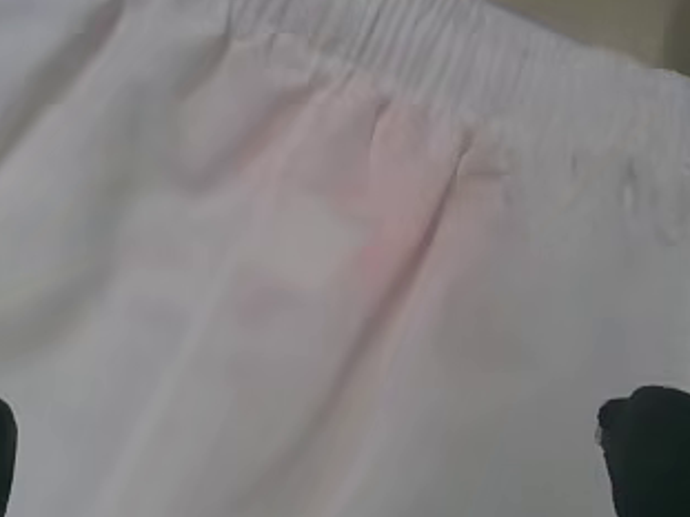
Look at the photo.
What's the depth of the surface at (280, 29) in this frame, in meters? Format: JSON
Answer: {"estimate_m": 0.218}
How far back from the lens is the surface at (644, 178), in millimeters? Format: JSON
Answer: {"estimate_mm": 227}
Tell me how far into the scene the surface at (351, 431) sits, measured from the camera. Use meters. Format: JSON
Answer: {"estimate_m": 0.192}
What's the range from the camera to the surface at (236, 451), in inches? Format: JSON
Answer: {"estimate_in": 7.4}
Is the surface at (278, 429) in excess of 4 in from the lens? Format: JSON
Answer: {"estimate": true}
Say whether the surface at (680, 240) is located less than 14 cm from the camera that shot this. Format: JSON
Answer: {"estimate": false}
